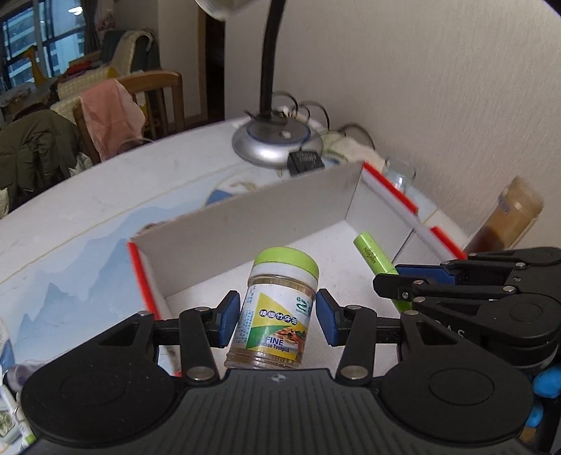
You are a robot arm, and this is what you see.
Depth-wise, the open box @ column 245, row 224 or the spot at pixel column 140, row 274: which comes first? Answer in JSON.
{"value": "spot at pixel column 140, row 274"}
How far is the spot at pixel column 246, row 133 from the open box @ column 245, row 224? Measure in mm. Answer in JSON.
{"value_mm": 274}
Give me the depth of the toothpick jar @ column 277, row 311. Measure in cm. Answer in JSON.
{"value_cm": 13.0}
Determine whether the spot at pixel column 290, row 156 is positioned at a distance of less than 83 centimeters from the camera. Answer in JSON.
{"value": true}
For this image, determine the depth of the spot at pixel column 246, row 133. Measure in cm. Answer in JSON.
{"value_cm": 47.7}
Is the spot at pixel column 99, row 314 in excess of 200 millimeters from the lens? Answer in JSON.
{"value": true}
